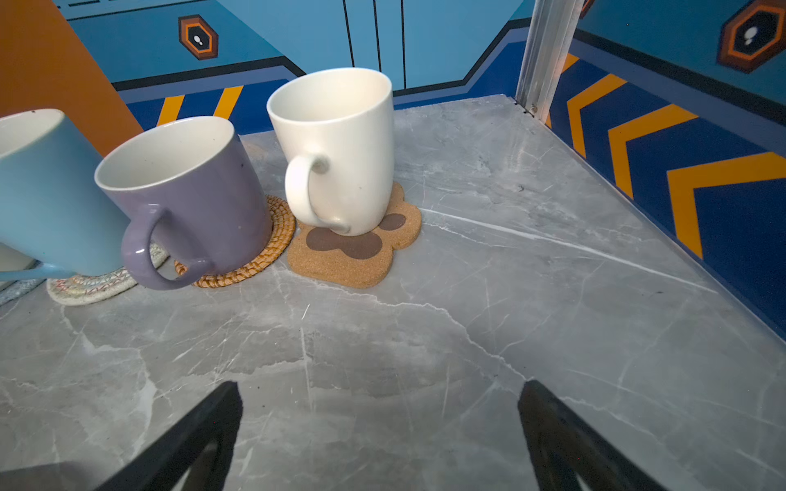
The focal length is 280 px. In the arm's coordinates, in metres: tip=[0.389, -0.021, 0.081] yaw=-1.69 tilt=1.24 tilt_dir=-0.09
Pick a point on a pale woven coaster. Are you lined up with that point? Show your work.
Pale woven coaster: pixel (77, 290)
Where the gripper would land if lowered vertically: (393, 441)
Offset right in the picture ≈ -0.259 m
Offset up in the picture ≈ 0.103 m
Picture right, in the arm's axes = (cos(yaw), sin(yaw)) = (cos(-1.69), sin(-1.69)) = (-0.119, -0.993)
Picture up, in the arm's axes = (-sin(yaw), cos(yaw)) = (0.993, -0.119)
Move = offset right × picture right + offset up × picture up = -0.259 × (-0.119, -0.993) + 0.103 × (0.993, -0.119) = (0.133, 0.245) m
Goal = tip + move = (0.389, -0.021) + (0.133, 0.245) = (0.522, 0.224) m
Length of the move = √(0.133² + 0.245²) = 0.279 m
Lined up (within 0.02 m)? 0.279 ≥ 0.02, so no
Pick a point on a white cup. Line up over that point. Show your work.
White cup: pixel (328, 144)
Where the gripper would land if lowered vertically: (393, 441)
Offset right in the picture ≈ -0.027 m
Offset up in the picture ≈ 0.119 m
Picture right, in the arm's axes = (cos(yaw), sin(yaw)) = (cos(-1.69), sin(-1.69)) = (-0.119, -0.993)
Picture up, in the arm's axes = (-sin(yaw), cos(yaw)) = (0.993, -0.119)
Move = offset right × picture right + offset up × picture up = -0.027 × (-0.119, -0.993) + 0.119 × (0.993, -0.119) = (0.121, 0.013) m
Goal = tip + move = (0.389, -0.021) + (0.121, 0.013) = (0.510, -0.008) m
Length of the move = √(0.121² + 0.013²) = 0.122 m
Lined up before the move (within 0.02 m)? 0.122 ≥ 0.02, so no
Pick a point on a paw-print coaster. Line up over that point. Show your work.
Paw-print coaster: pixel (350, 261)
Where the gripper would land if lowered vertically: (393, 441)
Offset right in the picture ≈ -0.031 m
Offset up in the picture ≈ 0.112 m
Picture right, in the arm's axes = (cos(yaw), sin(yaw)) = (cos(-1.69), sin(-1.69)) = (-0.119, -0.993)
Picture up, in the arm's axes = (-sin(yaw), cos(yaw)) = (0.993, -0.119)
Move = offset right × picture right + offset up × picture up = -0.031 × (-0.119, -0.993) + 0.112 × (0.993, -0.119) = (0.115, 0.017) m
Goal = tip + move = (0.389, -0.021) + (0.115, 0.017) = (0.504, -0.004) m
Length of the move = √(0.115² + 0.017²) = 0.116 m
Lined up before the move (within 0.02 m)? 0.116 ≥ 0.02, so no
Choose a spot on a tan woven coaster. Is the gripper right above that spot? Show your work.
Tan woven coaster: pixel (279, 205)
Where the gripper would land if lowered vertically: (393, 441)
Offset right in the picture ≈ -0.108 m
Offset up in the picture ≈ 0.187 m
Picture right, in the arm's axes = (cos(yaw), sin(yaw)) = (cos(-1.69), sin(-1.69)) = (-0.119, -0.993)
Picture up, in the arm's axes = (-sin(yaw), cos(yaw)) = (0.993, -0.119)
Move = offset right × picture right + offset up × picture up = -0.108 × (-0.119, -0.993) + 0.187 × (0.993, -0.119) = (0.199, 0.085) m
Goal = tip + move = (0.389, -0.021) + (0.199, 0.085) = (0.588, 0.064) m
Length of the move = √(0.199² + 0.085²) = 0.216 m
Lined up (within 0.02 m)? 0.216 ≥ 0.02, so no
